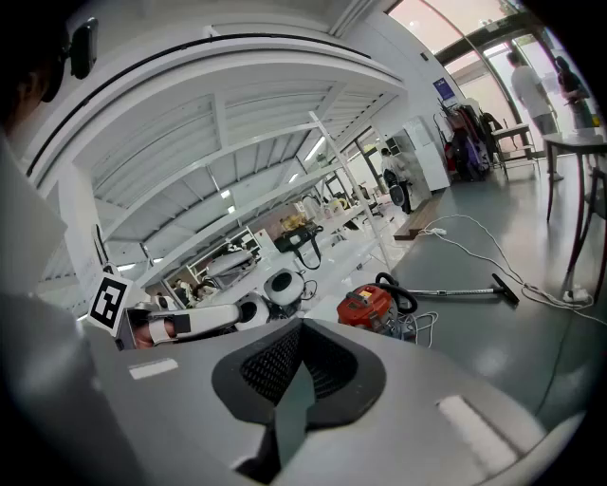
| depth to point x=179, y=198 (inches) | 37.2 |
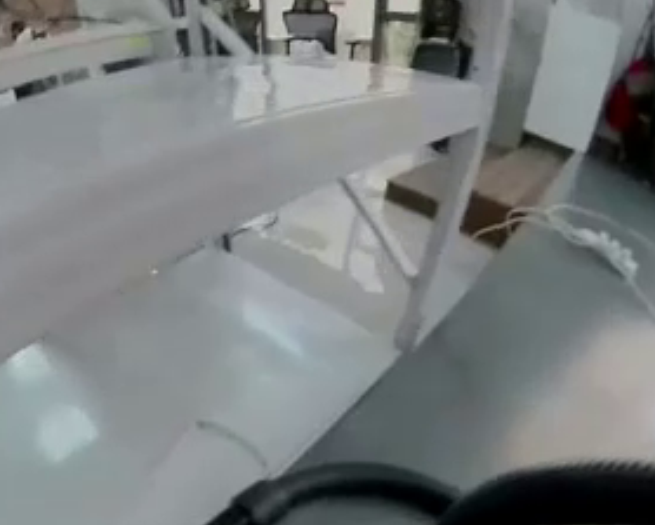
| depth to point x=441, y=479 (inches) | 15.4 |
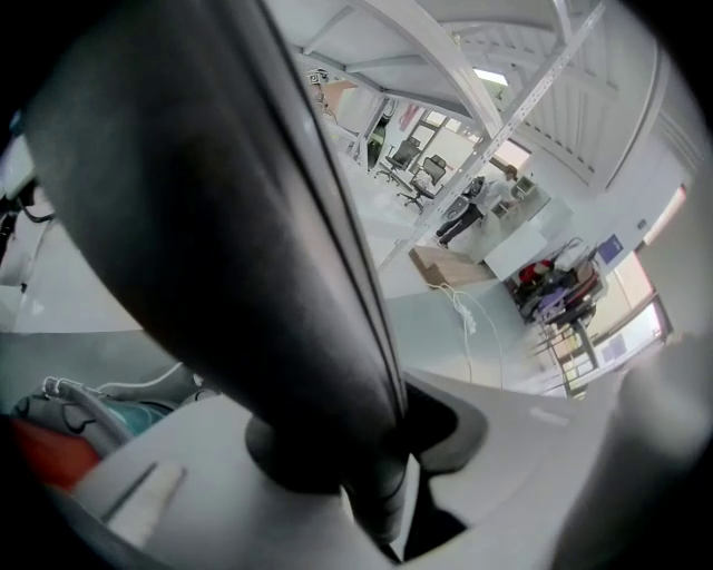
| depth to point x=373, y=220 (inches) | 15.3 |
